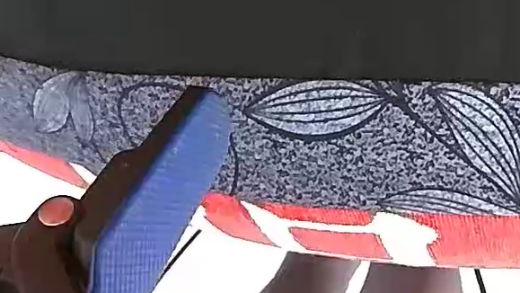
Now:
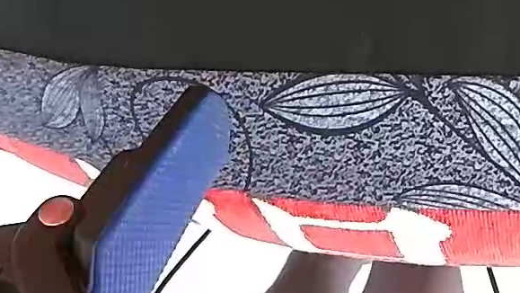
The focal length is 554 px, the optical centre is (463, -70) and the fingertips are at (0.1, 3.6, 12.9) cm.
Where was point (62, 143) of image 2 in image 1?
[54, 147]
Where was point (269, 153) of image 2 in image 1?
[253, 158]
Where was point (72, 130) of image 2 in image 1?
[63, 135]
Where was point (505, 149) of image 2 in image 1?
[487, 155]
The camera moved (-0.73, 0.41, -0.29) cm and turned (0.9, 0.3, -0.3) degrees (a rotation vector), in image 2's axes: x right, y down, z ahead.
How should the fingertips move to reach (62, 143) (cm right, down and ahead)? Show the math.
Match in image 1: (54, 147)
Lens distortion: too large to triangulate
Estimated depth ~ 18.3 cm
Right of the camera ~ -17.7 cm
Down from the camera ~ 9.4 cm
From the fingertips = (right, down, depth) - fingertips = (-17.7, 9.4, 18.3) - (0.1, 3.6, 12.9) = (-17.8, 5.8, 5.4) cm
Between the fingers? no
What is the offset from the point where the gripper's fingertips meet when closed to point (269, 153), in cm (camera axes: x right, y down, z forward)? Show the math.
Match in image 1: (253, 158)
Lens distortion: too large to triangulate
Estimated depth ~ 18.0 cm
Right of the camera ~ -7.0 cm
Down from the camera ~ 8.1 cm
From the fingertips = (right, down, depth) - fingertips = (-7.0, 8.1, 18.0) - (0.1, 3.6, 12.9) = (-7.1, 4.5, 5.1) cm
Between the fingers? no
